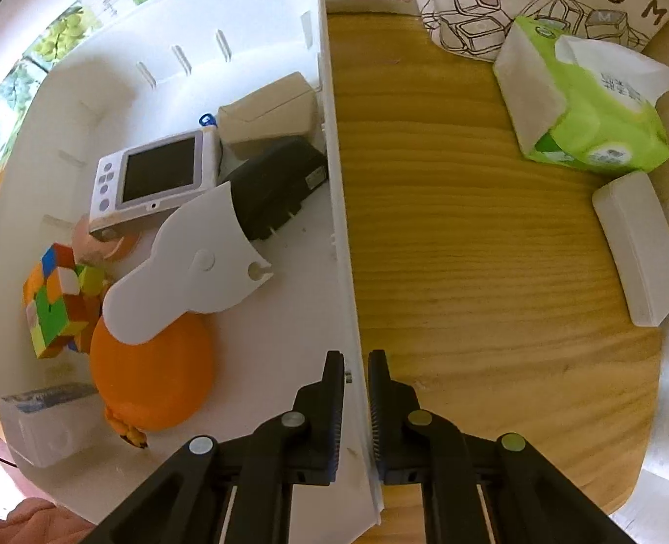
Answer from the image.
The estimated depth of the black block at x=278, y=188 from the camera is 15.4 cm.
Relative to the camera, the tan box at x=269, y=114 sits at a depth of 16.7 cm.
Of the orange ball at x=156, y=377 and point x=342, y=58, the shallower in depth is the orange ball at x=156, y=377.
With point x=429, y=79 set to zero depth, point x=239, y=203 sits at -5.8 cm.
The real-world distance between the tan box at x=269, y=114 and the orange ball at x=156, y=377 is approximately 16.7 cm.
